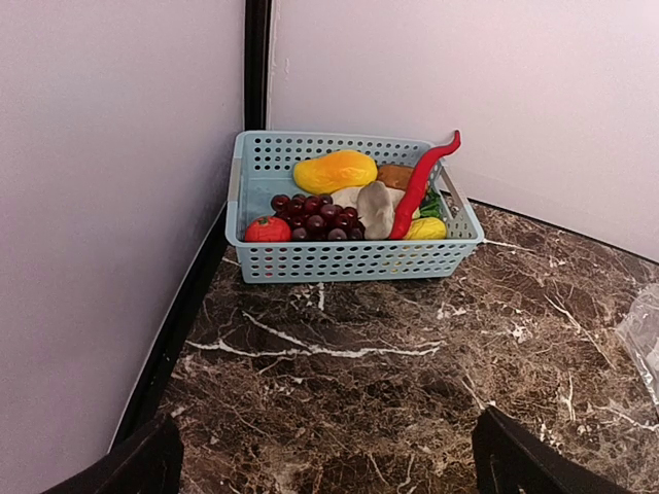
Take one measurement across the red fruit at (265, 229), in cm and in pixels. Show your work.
True size ≈ 4.8 cm
Edge pixels: (246, 229), (289, 229)
Size in pixels = 289 - 246 = 43 px
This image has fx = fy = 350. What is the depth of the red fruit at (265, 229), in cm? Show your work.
Depth = focal length × true size / size in pixels = 350 × 4.8 / 43 = 39.1 cm
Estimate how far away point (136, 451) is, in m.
0.067
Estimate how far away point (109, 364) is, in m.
0.285
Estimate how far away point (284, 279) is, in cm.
40.6
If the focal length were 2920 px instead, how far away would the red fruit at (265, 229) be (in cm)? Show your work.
Depth = focal length × true size / size in pixels = 2920 × 4.8 / 43 = 326.0 cm
